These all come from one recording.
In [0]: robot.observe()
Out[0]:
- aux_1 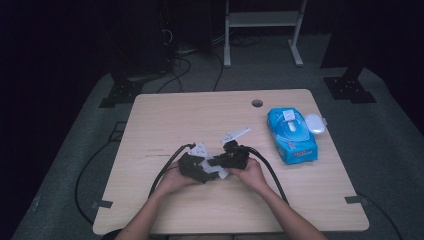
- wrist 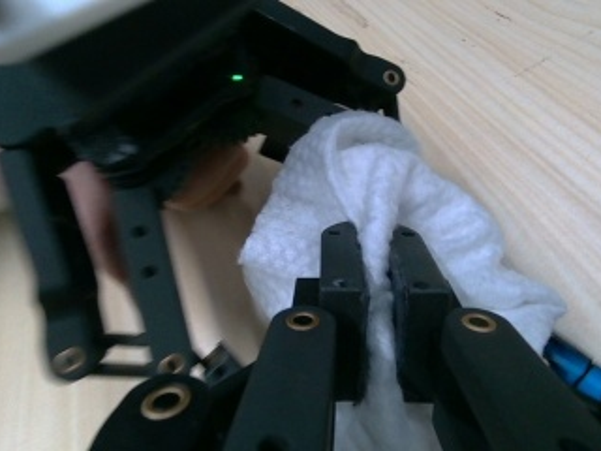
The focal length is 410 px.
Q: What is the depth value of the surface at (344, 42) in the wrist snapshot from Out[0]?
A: 0.13m
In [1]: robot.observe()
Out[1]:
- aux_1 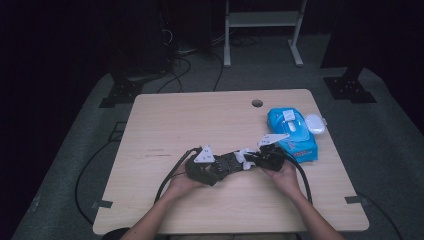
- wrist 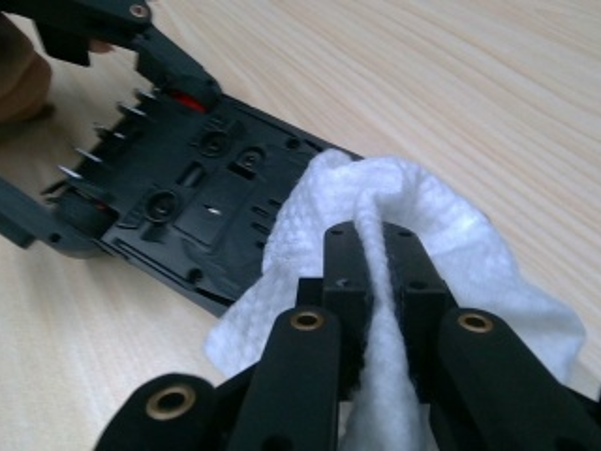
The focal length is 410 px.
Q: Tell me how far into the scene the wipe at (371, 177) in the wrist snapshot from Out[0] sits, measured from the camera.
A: 0.10m
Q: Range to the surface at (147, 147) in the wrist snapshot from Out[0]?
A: 0.11m
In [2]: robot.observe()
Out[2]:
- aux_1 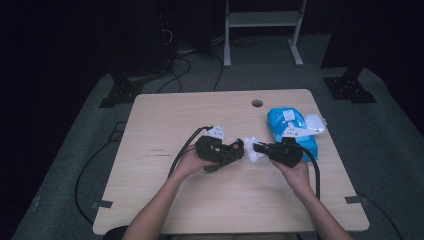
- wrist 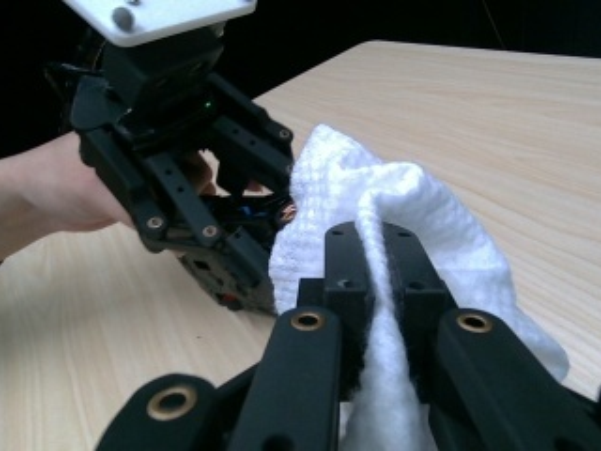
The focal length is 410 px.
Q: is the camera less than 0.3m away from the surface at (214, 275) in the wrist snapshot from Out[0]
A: Yes
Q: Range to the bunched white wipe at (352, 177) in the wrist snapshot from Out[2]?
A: 0.12m
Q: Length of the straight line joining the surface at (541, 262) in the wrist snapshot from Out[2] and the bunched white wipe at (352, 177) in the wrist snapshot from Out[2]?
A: 0.16m
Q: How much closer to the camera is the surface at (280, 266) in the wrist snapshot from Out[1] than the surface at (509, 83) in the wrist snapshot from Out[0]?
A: 0.09m
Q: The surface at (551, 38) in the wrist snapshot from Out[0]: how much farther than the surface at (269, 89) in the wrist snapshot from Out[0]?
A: 0.07m
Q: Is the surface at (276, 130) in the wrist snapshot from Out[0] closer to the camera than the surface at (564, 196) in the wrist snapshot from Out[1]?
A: Yes
